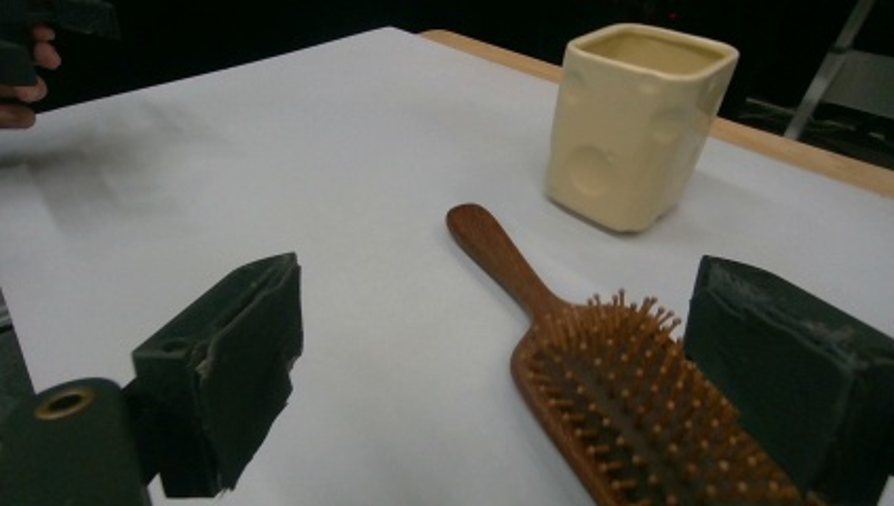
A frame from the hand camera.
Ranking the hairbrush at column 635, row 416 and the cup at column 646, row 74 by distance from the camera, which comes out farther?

Probably the cup.

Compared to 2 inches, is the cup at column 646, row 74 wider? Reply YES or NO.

YES

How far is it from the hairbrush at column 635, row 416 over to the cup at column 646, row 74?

Looks like 17.2 centimeters.

